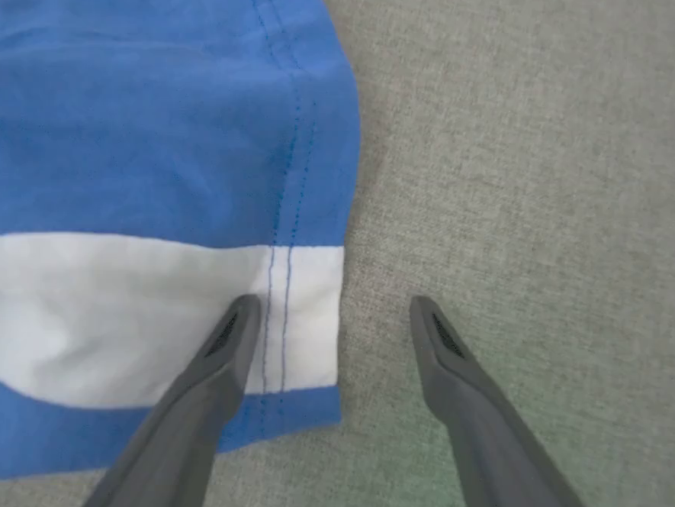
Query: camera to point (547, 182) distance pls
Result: 0.119 metres
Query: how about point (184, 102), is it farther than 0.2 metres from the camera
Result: nope
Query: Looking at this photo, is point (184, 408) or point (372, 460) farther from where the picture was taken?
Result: point (372, 460)
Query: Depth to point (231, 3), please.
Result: 0.130 metres
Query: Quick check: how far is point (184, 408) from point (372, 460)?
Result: 0.056 metres
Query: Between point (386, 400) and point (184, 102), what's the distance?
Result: 0.099 metres
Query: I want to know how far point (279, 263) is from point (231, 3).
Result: 0.090 metres
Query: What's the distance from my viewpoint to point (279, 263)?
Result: 0.110 metres
